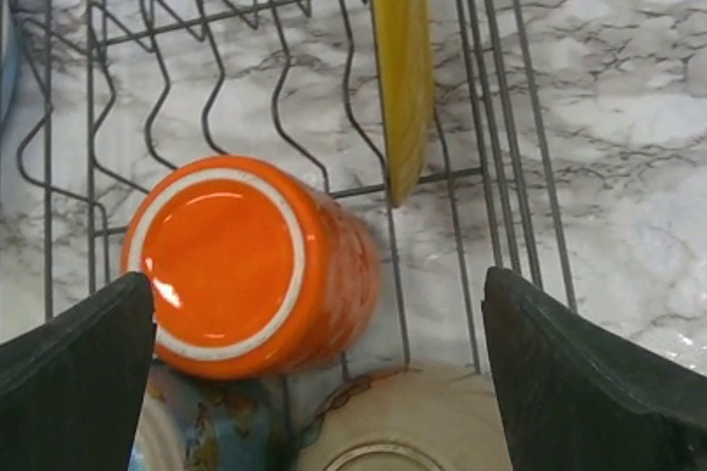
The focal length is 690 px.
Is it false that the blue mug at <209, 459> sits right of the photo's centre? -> Yes.
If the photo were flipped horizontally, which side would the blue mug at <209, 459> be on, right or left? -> Right.
